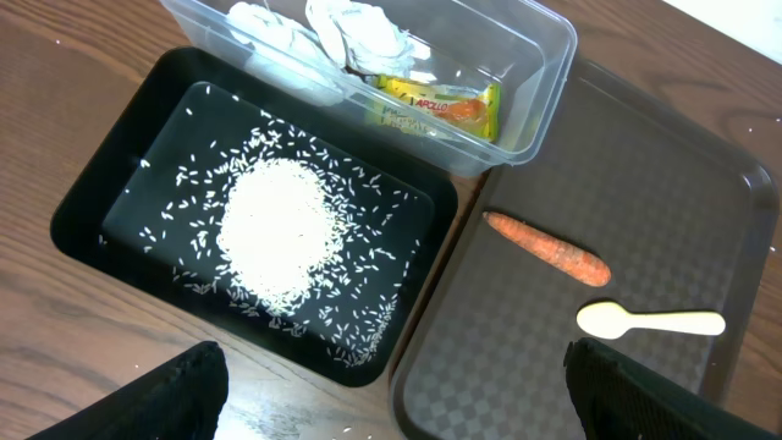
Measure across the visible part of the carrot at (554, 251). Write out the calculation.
Real size ≈ 13.8 cm
Opposite edges: (484, 217), (609, 279)
Size in the image = √((609 - 484)² + (279 - 217)²) = 140 px
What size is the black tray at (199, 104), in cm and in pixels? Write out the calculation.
Real size ≈ 27.8 cm
Opposite edges: (106, 139), (421, 287)
Size in the image = √((421 - 106)² + (287 - 139)²) = 348 px
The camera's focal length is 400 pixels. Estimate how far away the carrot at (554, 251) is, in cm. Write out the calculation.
Distance from the camera = focal length · real size / size in the image = 400 · 13.8 / 140 = 39.4 cm
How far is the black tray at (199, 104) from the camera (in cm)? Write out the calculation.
Distance from the camera = focal length · real size / size in the image = 400 · 27.8 / 348 = 32.0 cm
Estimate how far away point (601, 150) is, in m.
0.41
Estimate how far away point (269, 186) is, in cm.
35.0
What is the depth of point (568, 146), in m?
0.41
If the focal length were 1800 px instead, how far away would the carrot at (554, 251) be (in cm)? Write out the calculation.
Distance from the camera = focal length · real size / size in the image = 1800 · 13.8 / 140 = 177.4 cm
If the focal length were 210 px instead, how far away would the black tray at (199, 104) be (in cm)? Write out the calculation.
Distance from the camera = focal length · real size / size in the image = 210 · 27.8 / 348 = 16.8 cm
